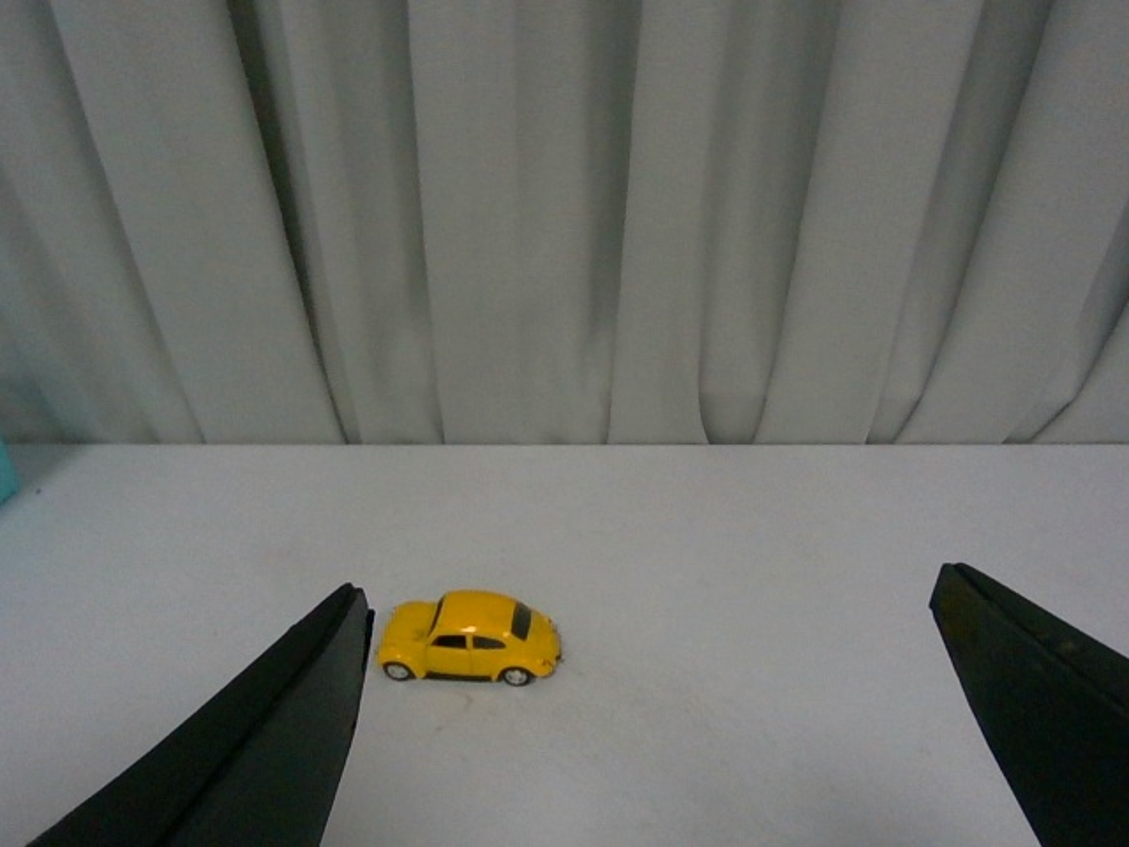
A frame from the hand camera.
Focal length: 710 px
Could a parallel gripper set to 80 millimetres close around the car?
Yes.
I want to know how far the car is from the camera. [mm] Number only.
381
